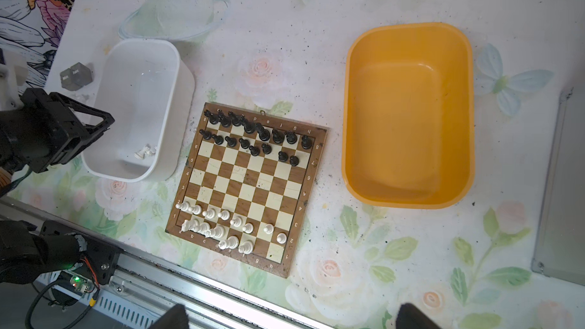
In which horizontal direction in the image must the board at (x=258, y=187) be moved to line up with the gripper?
Right

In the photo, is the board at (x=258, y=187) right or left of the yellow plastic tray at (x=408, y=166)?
Left

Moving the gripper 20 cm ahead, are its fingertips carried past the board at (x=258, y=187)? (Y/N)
N

